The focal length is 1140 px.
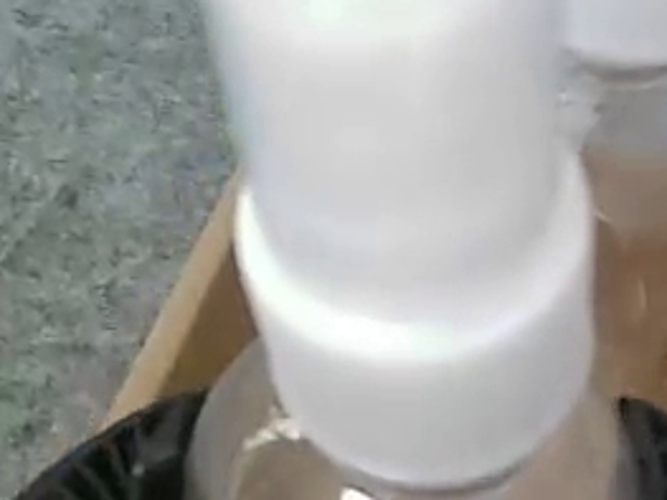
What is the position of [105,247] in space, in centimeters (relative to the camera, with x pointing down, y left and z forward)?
(-0.1, 4.5, 22.6)

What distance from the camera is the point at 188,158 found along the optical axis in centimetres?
24.1

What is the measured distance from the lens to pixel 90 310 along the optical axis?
0.218 metres

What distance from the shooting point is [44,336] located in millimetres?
215

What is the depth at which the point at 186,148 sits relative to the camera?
241 mm

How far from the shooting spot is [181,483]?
0.114 meters

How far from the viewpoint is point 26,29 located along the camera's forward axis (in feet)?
0.846

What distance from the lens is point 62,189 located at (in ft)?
0.767

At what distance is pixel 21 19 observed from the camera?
0.852ft

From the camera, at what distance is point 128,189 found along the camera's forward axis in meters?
0.235

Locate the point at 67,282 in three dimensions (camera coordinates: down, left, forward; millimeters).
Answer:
(6, 51, 221)
